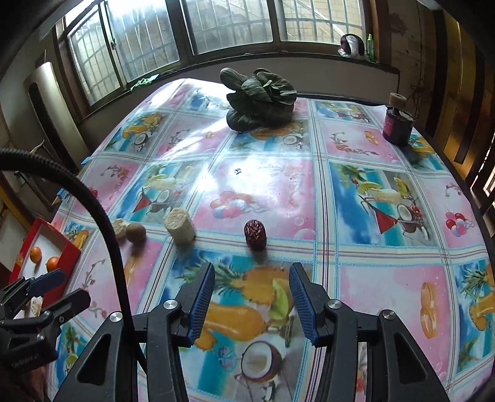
To fit around the red date, the fingers should spread 18 mm.
By my estimate, the table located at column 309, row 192 is 203 mm from the camera.
Based on the photo, the length of the red date is estimated at 28 mm.
Going straight from the leafy vegetable located at column 260, row 99 to the red date located at column 254, row 234 covers 263 mm.
Out of the leafy vegetable and the red date, closest to the camera is the red date.
